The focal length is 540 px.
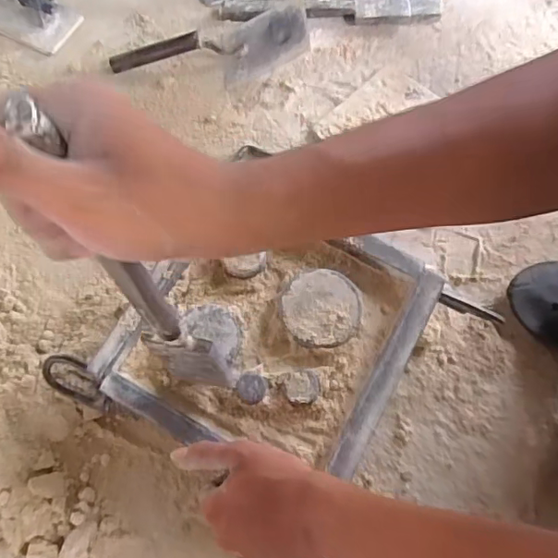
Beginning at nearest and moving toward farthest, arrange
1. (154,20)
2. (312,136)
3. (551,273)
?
(551,273)
(312,136)
(154,20)

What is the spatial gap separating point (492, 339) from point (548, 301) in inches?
2.75

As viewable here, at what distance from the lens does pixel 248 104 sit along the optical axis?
726 mm

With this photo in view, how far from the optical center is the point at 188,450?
0.425 meters

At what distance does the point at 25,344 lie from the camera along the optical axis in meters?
0.570

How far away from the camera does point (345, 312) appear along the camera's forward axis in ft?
1.580

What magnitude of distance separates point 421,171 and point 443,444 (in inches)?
15.36

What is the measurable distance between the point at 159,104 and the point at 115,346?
1.312 ft

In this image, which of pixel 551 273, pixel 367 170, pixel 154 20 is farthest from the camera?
pixel 154 20

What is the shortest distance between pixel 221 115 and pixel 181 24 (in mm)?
179

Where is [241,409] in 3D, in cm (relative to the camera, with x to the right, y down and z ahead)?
(-3.3, 11.3, 46.9)

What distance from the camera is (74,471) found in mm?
541

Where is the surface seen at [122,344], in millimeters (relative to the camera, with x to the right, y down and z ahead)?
(-139, 57, 470)

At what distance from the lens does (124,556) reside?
1.681ft

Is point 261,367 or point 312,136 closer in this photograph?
point 261,367

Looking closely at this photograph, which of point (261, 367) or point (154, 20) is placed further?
point (154, 20)

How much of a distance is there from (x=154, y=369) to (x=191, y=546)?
19.0 cm

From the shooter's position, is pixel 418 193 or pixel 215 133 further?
pixel 215 133

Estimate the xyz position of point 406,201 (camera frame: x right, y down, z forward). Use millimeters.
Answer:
(63, -38, 268)

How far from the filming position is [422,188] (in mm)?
265

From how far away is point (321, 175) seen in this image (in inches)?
9.65

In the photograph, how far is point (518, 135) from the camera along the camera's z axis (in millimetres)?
258

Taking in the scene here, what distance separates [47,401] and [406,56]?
0.650 m
